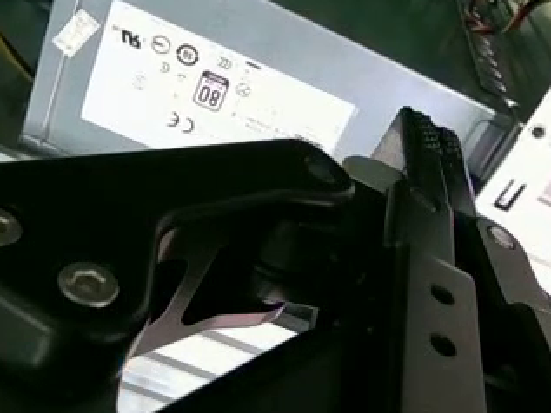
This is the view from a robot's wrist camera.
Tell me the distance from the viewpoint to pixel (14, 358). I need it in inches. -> Approx. 2.9 inches
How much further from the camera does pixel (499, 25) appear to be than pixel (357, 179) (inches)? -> Approx. 4.8 inches
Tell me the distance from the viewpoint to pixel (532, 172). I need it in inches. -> Approx. 7.8 inches
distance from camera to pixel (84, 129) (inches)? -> Approx. 9.1 inches
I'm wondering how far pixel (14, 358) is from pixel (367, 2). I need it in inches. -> Approx. 7.7 inches
